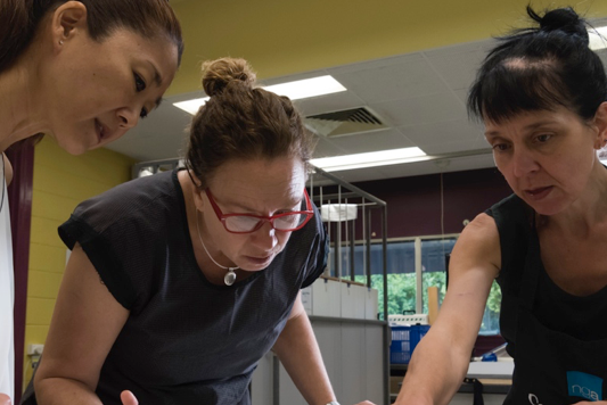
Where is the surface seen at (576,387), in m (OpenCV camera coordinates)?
(0.48, 0.33, 1.17)

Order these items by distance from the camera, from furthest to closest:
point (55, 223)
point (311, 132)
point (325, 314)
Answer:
1. point (55, 223)
2. point (325, 314)
3. point (311, 132)

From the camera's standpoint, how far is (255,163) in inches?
45.5

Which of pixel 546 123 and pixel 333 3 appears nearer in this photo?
pixel 546 123

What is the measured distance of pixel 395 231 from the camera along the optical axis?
8068 mm

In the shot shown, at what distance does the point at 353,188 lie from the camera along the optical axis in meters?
5.08

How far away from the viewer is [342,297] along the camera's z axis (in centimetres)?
447

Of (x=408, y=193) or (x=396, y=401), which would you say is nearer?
(x=396, y=401)

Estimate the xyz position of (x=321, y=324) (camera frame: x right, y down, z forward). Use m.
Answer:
(0.11, 0.76, 4.13)

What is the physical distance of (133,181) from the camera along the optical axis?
1287 mm

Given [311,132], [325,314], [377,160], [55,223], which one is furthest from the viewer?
[377,160]

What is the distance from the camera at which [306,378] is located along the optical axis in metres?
1.50

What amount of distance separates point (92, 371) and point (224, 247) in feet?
1.01

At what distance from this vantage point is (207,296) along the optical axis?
1213 millimetres

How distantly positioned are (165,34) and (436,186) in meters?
7.05

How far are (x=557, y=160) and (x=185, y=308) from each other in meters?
0.68

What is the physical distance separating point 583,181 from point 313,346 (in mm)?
686

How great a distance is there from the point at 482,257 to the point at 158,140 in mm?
5142

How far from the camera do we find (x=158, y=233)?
1.19 m

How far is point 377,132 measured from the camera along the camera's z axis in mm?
6004

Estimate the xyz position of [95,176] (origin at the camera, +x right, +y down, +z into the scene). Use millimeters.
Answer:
(-1893, -227, 6171)

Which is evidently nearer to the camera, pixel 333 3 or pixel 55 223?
pixel 333 3

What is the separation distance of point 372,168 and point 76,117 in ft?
21.5
